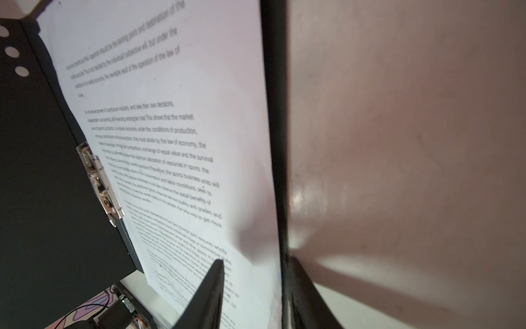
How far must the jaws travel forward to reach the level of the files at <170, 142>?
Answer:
0.034 meters
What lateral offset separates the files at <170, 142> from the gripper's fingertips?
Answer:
left by 0.044 meters
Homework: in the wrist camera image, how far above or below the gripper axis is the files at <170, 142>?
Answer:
up by 0.051 meters
